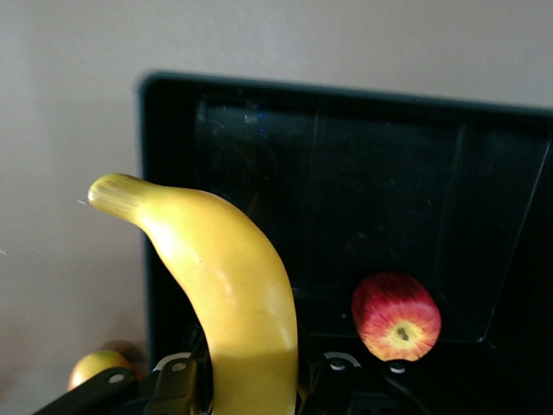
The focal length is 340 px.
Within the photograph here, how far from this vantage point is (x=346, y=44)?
257 millimetres

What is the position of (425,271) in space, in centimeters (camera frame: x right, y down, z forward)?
(14.1, 5.8, 32.1)

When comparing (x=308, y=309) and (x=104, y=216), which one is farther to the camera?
(x=308, y=309)

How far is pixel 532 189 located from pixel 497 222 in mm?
41

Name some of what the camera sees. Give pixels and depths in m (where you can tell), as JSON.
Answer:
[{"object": "yellow banana", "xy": [227, 285], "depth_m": 0.114}, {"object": "yellow-red fruit", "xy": [100, 363]}]

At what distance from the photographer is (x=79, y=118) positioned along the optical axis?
0.876 ft

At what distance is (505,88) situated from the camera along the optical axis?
27.1cm

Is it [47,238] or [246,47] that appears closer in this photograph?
[246,47]

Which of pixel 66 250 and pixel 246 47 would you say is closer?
pixel 246 47

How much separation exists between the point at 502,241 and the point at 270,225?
22.0cm

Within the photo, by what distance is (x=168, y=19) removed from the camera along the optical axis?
247 mm

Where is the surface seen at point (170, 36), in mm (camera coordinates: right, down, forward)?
(-82, -132, 251)

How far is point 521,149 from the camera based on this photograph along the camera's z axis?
11.28 inches

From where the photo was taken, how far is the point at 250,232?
0.409 feet

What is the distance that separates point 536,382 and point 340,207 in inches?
9.21

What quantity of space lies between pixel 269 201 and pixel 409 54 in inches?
6.41

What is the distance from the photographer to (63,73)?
0.256 metres

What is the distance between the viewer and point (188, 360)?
120mm
